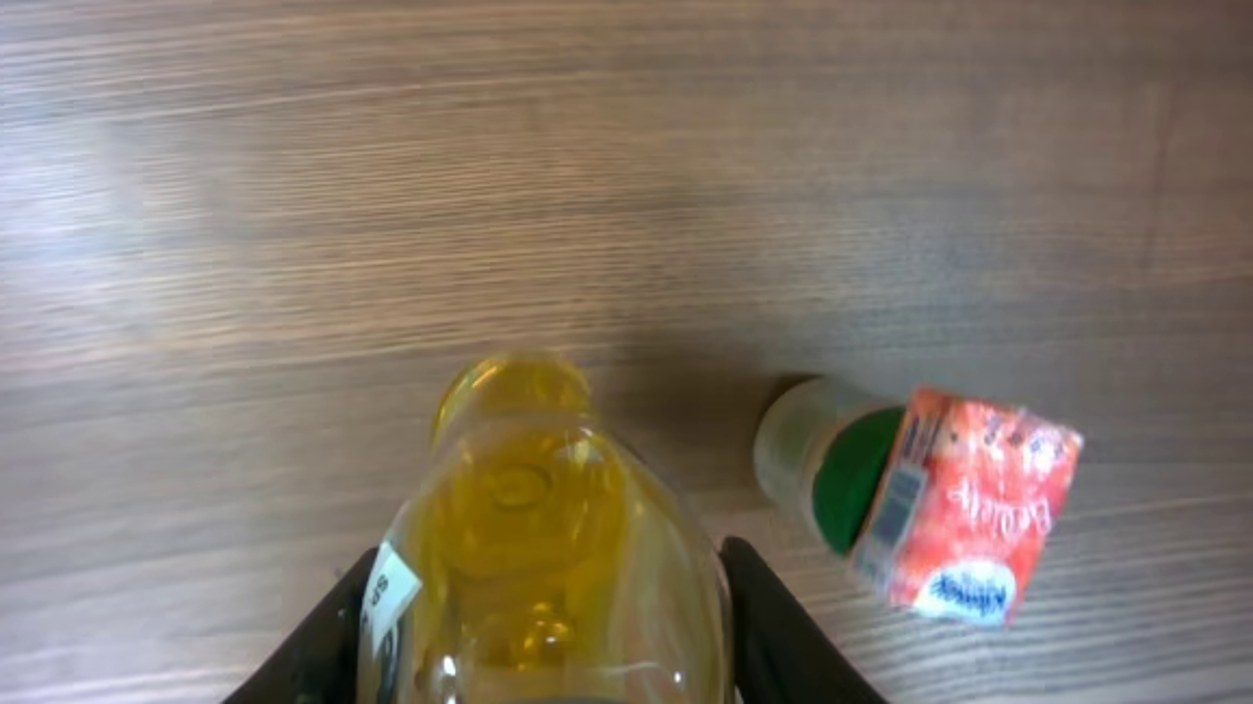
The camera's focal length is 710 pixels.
If the gripper picked up the red packet at (980, 466), would it bring it closer to the camera or farther from the camera to place it at the yellow bottle at (547, 603)?
closer
which direction does the red packet at (980, 466) need to be dragged to reach the yellow bottle at (547, 603), right or left?
left
Would the robot find the red packet at (980, 466) narrow enough for its fingers, which open to 3 inches?
yep
